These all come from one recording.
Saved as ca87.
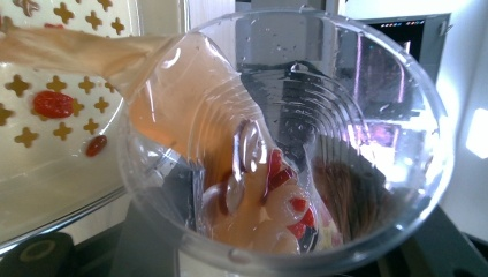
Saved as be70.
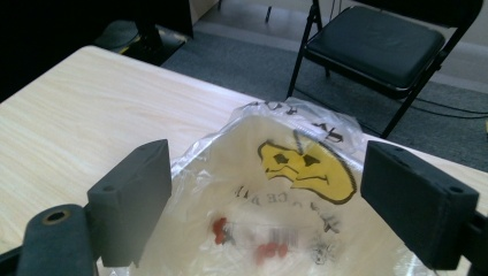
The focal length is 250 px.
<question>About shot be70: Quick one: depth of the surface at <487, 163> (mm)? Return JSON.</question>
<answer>{"estimate_mm": 1118}</answer>
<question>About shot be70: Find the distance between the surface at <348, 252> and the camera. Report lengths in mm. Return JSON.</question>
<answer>{"estimate_mm": 247}</answer>
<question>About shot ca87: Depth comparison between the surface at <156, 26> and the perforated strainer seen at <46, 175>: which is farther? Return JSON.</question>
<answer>{"estimate": "surface at <156, 26>"}</answer>
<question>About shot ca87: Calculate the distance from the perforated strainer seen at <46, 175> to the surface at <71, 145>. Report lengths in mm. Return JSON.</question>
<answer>{"estimate_mm": 15}</answer>
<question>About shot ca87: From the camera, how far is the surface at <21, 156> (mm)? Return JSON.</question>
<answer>{"estimate_mm": 95}</answer>
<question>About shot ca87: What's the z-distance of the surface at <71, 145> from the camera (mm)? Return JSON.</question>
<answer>{"estimate_mm": 110}</answer>
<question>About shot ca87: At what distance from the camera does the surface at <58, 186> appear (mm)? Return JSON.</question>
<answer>{"estimate_mm": 100}</answer>
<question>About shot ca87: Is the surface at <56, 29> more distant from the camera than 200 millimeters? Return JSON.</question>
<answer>{"estimate": false}</answer>
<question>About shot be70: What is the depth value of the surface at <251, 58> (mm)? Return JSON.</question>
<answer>{"estimate_mm": 1595}</answer>
